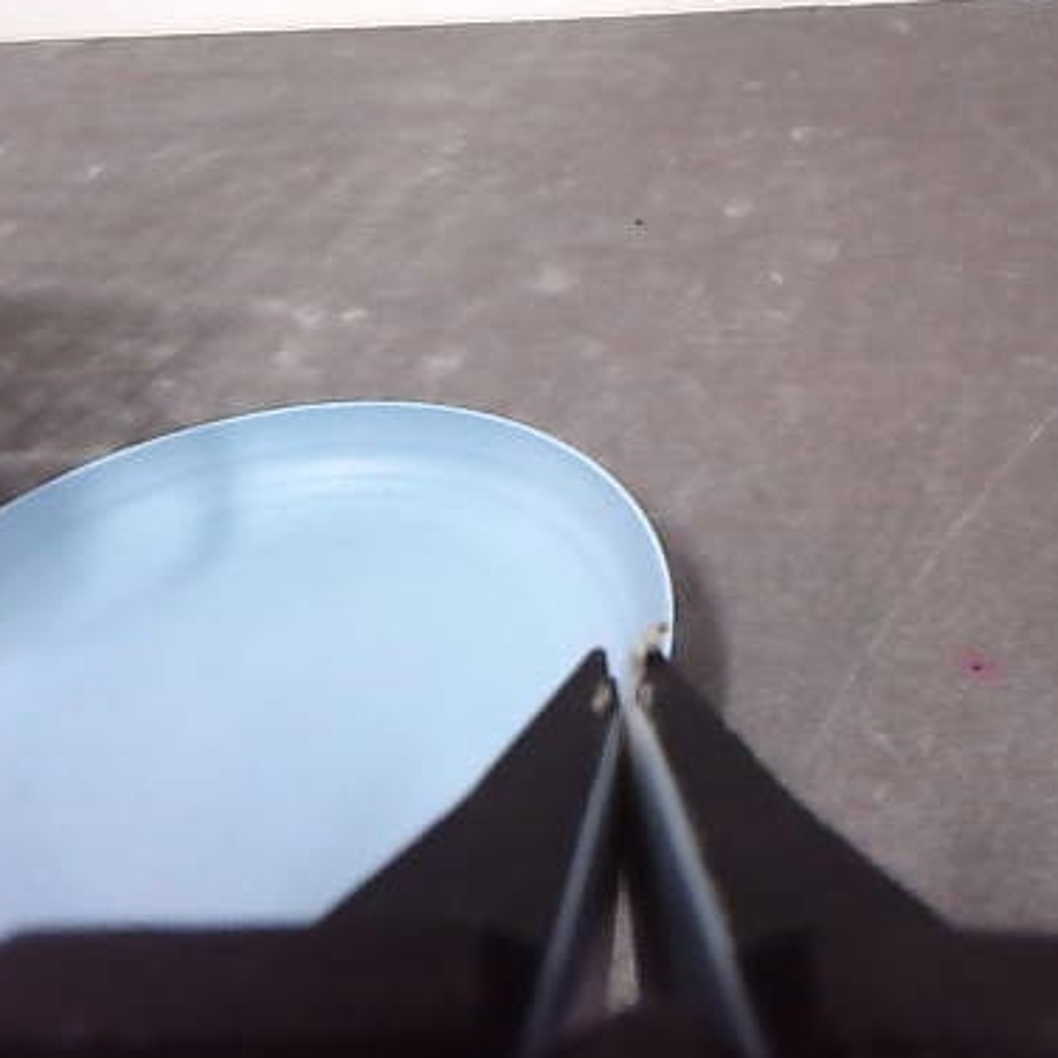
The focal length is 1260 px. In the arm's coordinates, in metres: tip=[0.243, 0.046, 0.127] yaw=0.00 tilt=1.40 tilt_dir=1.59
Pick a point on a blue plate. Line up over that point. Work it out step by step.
Blue plate: pixel (209, 668)
Where the gripper would land: below the picture
Error right in the picture ≈ -0.109 m
Error up in the picture ≈ 0.139 m
Picture right, in the arm's axes = (cos(yaw), sin(yaw)) = (cos(0.00), sin(0.00)) = (1.000, 0.000)
Picture up, in the arm's axes = (-sin(yaw), cos(yaw)) = (0.000, 1.000)
Move = error right × picture right + error up × picture up = -0.109 × (1.000, 0.000) + 0.139 × (0.000, 1.000) = (-0.109, 0.139) m
New position = tip + move = (0.243, 0.046) + (-0.109, 0.139) = (0.134, 0.185) m
Length of the move = √((-0.109)² + 0.139²) = 0.177 m
Lined up before the move (within 0.02 m)? 0.177 ≥ 0.02, so no
